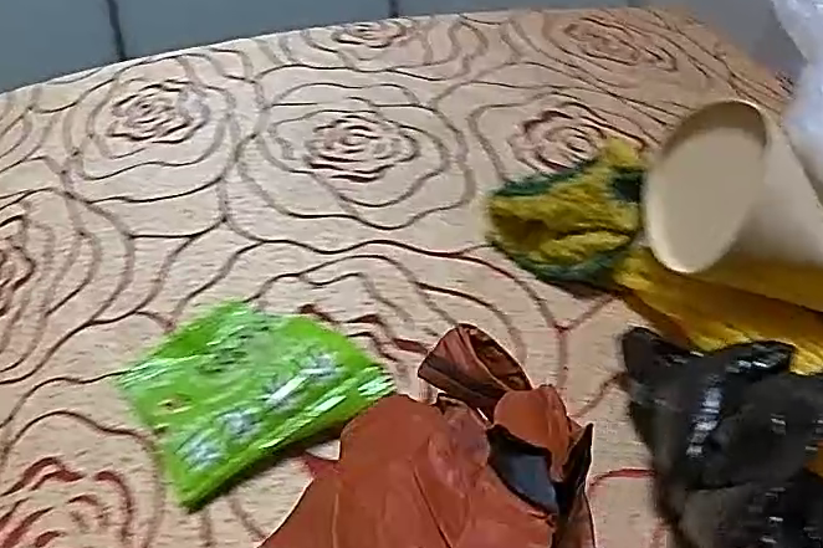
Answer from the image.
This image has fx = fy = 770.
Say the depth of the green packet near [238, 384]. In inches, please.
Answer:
7.9 inches
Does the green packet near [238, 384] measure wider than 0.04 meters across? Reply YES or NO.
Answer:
YES
